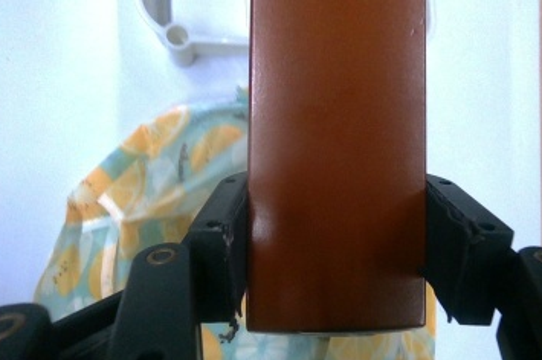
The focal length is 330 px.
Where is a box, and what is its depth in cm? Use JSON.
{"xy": [336, 153], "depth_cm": 8.7}
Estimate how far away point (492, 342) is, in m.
0.317
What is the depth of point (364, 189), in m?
0.087
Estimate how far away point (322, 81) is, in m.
0.088
